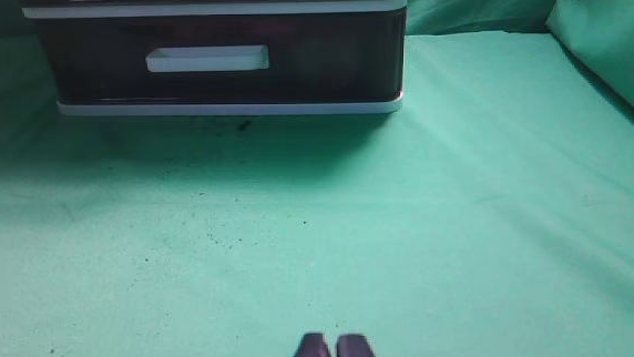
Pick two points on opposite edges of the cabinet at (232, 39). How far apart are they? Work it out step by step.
True size ≈ 32.0 cm
Opposite edges: (39, 39), (404, 39)
Size in the image = 404 - 39 = 365 px
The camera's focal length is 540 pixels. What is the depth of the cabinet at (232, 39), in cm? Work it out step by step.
Distance from the camera = focal length · true size / size in the image = 540 · 32.0 / 365 = 47.3 cm
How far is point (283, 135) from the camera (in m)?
0.466
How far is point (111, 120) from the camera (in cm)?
50.9
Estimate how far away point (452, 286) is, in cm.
31.0
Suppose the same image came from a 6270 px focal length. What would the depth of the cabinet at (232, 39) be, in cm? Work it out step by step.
Distance from the camera = focal length · true size / size in the image = 6270 · 32.0 / 365 = 549.7 cm
